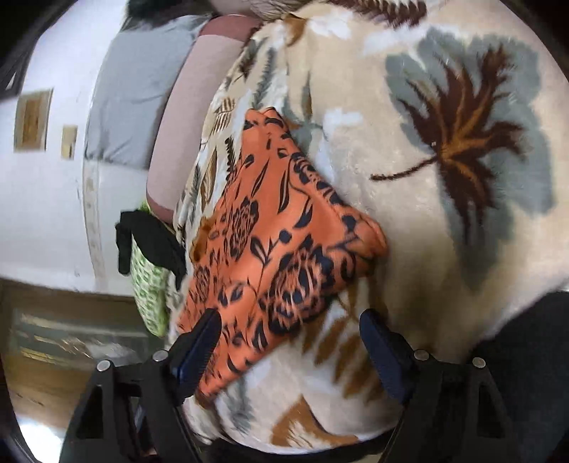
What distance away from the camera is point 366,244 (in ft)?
0.350

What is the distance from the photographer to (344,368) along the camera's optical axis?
0.417 feet

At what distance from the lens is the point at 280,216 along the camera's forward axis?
0.524 feet

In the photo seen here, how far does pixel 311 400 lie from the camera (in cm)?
14.8

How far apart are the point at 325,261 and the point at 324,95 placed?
0.148 meters

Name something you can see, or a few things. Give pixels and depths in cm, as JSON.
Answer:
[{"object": "blanket", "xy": [444, 249], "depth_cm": 8.3}]

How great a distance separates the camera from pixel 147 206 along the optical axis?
2.754 ft

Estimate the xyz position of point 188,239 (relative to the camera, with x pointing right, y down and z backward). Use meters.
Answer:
(-0.312, -0.035, -0.637)

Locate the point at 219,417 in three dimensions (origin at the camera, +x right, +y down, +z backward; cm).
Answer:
(-13.4, 32.8, -32.3)

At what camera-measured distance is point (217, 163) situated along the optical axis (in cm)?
46.0

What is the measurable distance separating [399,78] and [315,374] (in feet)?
0.719

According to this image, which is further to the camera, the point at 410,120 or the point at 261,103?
the point at 261,103

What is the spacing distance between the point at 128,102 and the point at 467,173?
0.936 meters

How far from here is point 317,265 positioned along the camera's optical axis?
4.80 inches

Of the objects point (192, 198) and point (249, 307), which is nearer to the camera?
point (249, 307)

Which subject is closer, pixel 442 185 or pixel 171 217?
pixel 442 185

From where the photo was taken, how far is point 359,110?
126mm

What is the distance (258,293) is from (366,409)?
0.403 feet
